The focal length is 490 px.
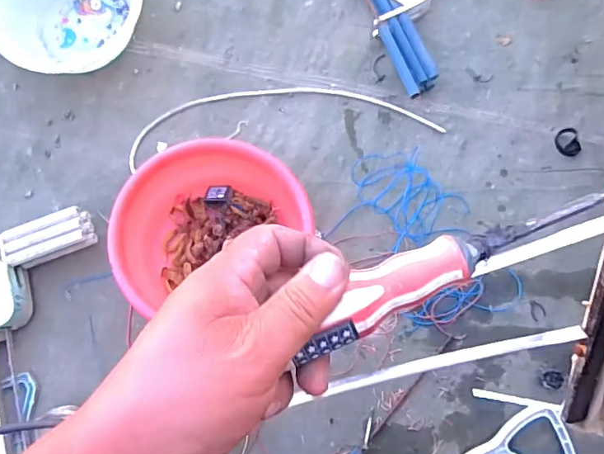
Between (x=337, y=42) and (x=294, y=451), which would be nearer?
(x=294, y=451)

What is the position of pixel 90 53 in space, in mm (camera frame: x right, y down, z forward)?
(-348, -284, 801)

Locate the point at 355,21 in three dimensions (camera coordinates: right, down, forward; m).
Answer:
(0.086, -0.330, 0.794)

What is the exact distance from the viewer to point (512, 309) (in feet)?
2.233

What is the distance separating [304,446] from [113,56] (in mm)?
671

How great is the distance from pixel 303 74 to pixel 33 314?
551mm

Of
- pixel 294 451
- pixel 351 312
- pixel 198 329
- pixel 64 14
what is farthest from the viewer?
pixel 64 14

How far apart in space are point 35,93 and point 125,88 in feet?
0.472

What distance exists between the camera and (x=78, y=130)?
2.577 feet

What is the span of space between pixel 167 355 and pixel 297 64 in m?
0.671

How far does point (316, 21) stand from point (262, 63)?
0.364 feet

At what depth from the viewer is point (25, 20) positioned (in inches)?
30.72

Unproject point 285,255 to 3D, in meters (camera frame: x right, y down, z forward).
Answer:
(-0.009, 0.015, 0.251)

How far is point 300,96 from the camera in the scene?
0.768 meters

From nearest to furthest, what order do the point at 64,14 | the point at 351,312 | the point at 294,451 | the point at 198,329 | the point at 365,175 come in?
the point at 198,329, the point at 351,312, the point at 294,451, the point at 365,175, the point at 64,14

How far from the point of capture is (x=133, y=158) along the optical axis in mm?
769

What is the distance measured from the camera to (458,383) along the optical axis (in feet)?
2.181

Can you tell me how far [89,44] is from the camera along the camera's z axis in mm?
803

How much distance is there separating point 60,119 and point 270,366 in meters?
0.737

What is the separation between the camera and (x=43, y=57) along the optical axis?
788 mm

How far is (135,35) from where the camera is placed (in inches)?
31.52

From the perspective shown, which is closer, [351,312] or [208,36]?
[351,312]

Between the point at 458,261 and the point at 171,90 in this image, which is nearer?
the point at 458,261
